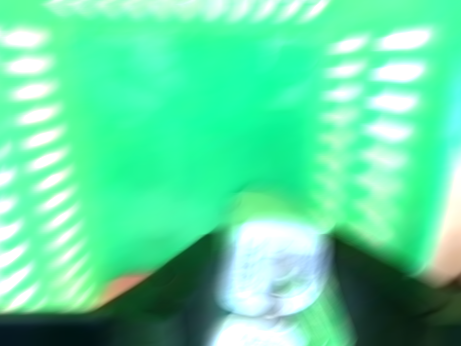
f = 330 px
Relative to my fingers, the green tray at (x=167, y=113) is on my left.
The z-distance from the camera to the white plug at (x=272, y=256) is 9.4 centimetres.
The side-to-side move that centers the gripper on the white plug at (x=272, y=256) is 0.2 centimetres to the left.
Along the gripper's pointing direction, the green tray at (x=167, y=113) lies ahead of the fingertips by 2.2 centimetres.
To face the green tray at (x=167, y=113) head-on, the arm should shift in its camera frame up.
